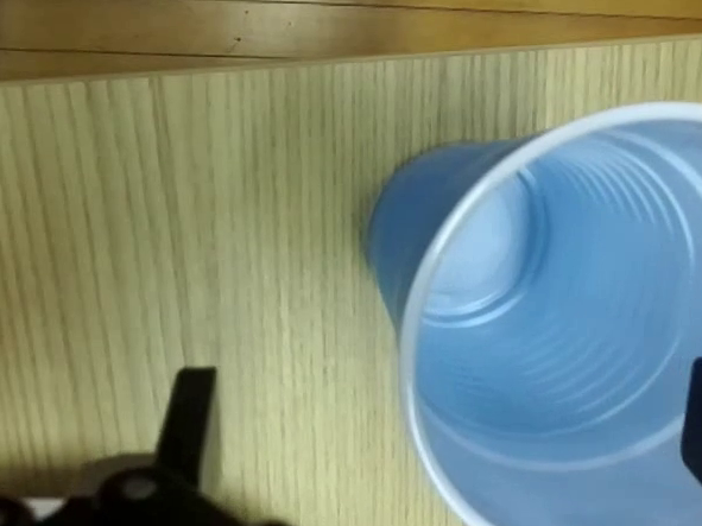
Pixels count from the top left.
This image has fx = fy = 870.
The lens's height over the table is 26 cm.
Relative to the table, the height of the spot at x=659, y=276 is 6 cm.
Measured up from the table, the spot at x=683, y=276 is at 7 cm.
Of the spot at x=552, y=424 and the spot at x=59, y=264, the spot at x=552, y=424 is higher.
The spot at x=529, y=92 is 0 cm above the table.
